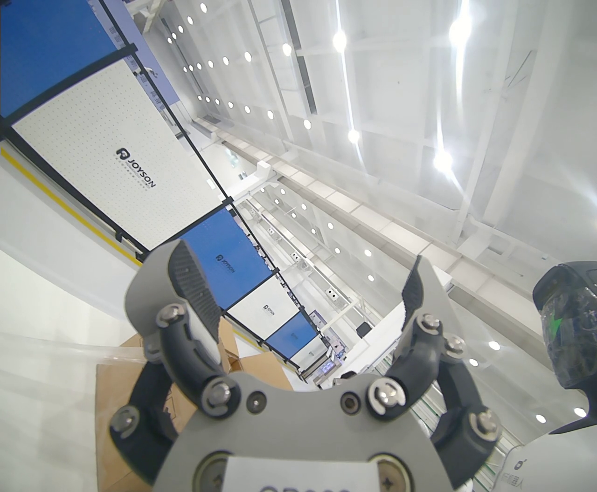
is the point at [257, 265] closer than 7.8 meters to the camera yes
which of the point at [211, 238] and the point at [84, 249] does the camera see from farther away the point at [211, 238]
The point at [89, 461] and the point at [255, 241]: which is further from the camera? the point at [255, 241]
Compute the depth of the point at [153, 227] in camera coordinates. 2.25 meters
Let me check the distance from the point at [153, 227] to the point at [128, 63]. 1.40 meters
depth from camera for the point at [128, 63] 1.56 meters
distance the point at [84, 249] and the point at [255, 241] 1.82 meters
